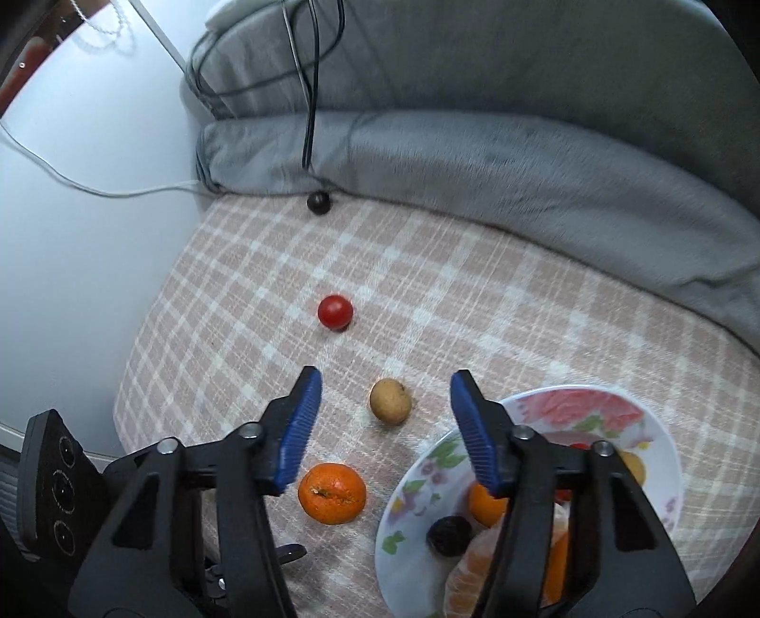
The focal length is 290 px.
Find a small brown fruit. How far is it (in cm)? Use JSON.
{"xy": [390, 400], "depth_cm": 16.0}
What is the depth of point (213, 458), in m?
0.068
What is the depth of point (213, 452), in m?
0.070
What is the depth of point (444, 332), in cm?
18.9
